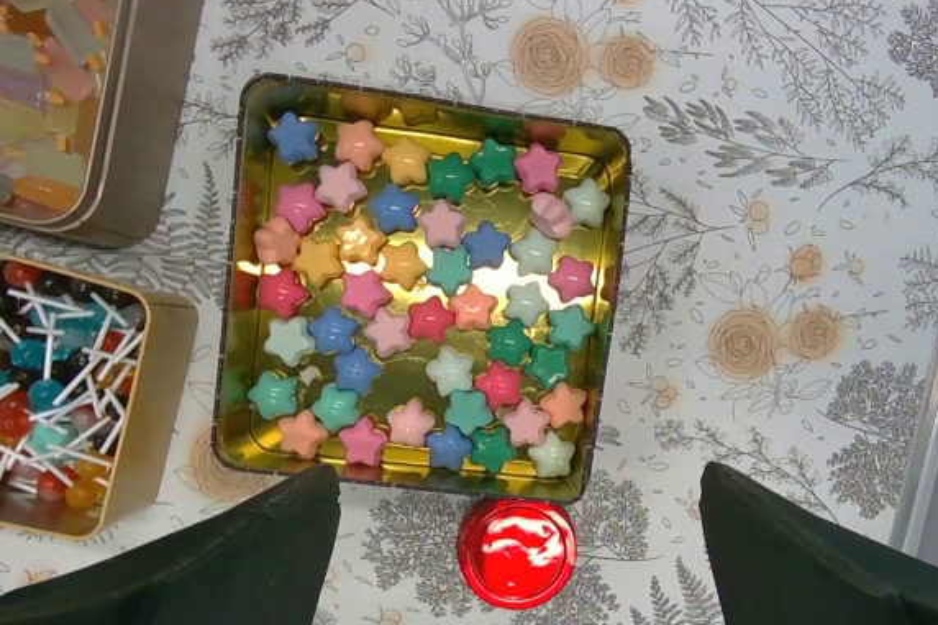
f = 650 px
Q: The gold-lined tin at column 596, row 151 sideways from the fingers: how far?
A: Right 34 mm.
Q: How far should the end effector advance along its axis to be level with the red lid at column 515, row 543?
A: 77 mm.
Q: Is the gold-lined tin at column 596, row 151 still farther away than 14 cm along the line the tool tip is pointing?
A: Yes.
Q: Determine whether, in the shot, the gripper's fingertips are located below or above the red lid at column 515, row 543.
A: Above.
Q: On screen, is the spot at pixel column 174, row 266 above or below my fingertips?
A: Above.
